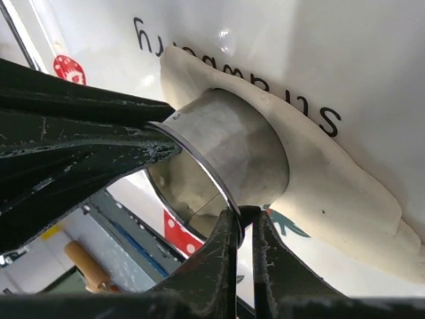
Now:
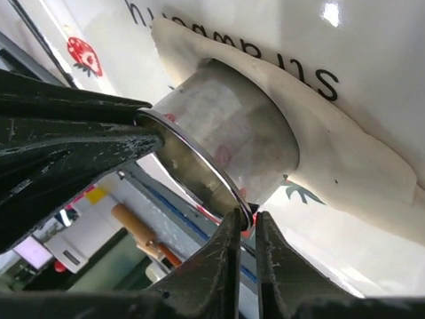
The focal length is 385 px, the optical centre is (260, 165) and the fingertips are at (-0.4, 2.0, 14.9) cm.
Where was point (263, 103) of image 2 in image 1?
[263, 129]
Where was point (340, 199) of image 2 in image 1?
[324, 229]
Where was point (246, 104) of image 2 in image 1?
[248, 128]
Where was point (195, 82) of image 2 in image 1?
[202, 104]
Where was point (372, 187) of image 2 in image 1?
[358, 219]
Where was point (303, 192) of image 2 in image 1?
[284, 224]
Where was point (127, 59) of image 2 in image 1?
[120, 82]
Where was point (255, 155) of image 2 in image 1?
[249, 175]
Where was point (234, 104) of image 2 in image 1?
[238, 127]
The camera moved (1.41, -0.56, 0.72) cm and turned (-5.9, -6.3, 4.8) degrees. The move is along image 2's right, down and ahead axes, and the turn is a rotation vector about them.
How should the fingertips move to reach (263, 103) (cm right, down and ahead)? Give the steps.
Match in image 1: (263, 129)
Lens distortion: small
Corrected for the turn = (263, 129) rotated by (5.9, 6.3, -4.8) degrees = (301, 86)
Shift in x = 301 - 263 = 38 px
Pixels from centre = 301 - 260 = 41 px
Depth = (focal length * move right - pixels from centre * move ahead) / shift = (385 * 1.41 - 41 * 0.72) / 38 = (542.85 - 29.52) / 38 = 513.33 / 38 = 13.5 cm
Right of the camera = (x - centre x) * depth / focal length = (263 - 260) * 13.5 / 385 = 0.1 cm
Down from the camera = (y - centre y) * depth / focal length = (103 - 165) * 13.5 / 385 = -2.2 cm
From the fingertips = (right, down, depth) - fingertips = (0.1, -2.2, 13.5) - (-0.4, 2.0, 14.9) = (0.5, -4.2, -1.4) cm
Between the fingers? no
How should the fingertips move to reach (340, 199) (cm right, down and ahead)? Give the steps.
Match in image 1: (324, 229)
Lens distortion: small
Corrected for the turn = (324, 229) rotated by (5.9, 6.3, -4.8) degrees = (371, 182)
Shift in x = 371 - 340 = 31 px
Pixels from centre = 371 - 260 = 111 px
Depth = (focal length * move right - pixels from centre * move ahead) / shift = (385 * 1.41 - 111 * 0.72) / 31 = (542.85 - 79.92) / 31 = 462.93 / 31 = 14.9 cm
Right of the camera = (x - centre x) * depth / focal length = (340 - 260) * 14.9 / 385 = 3.1 cm
Down from the camera = (y - centre y) * depth / focal length = (199 - 165) * 14.9 / 385 = 1.3 cm
From the fingertips = (right, down, depth) - fingertips = (3.1, 1.3, 14.9) - (-0.4, 2.0, 14.9) = (3.5, -0.7, 0.0) cm
Between the fingers? maybe
